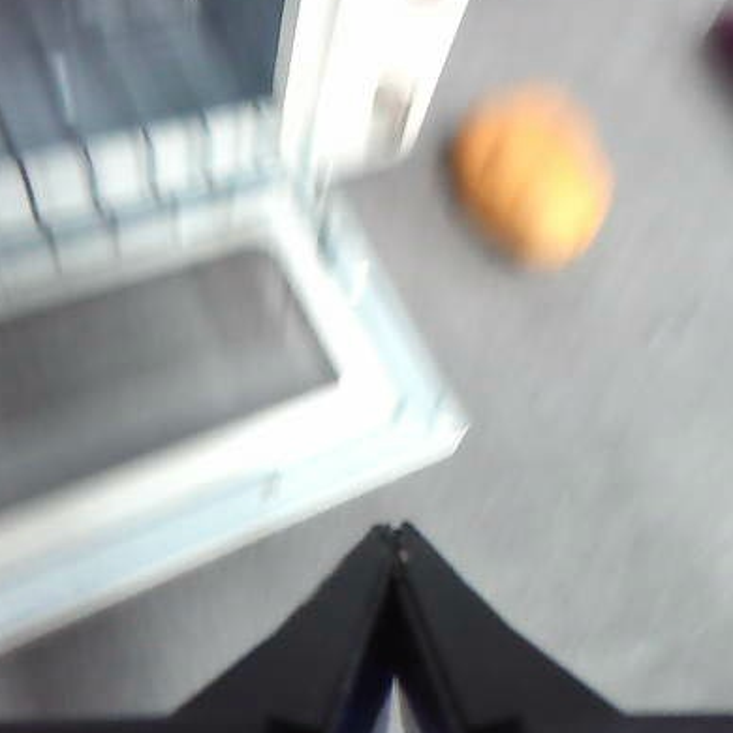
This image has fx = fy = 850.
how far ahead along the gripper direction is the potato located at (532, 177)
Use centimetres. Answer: Around 32 centimetres to go.
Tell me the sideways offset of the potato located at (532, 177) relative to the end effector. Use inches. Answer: 3 inches right to line up with the potato located at (532, 177).
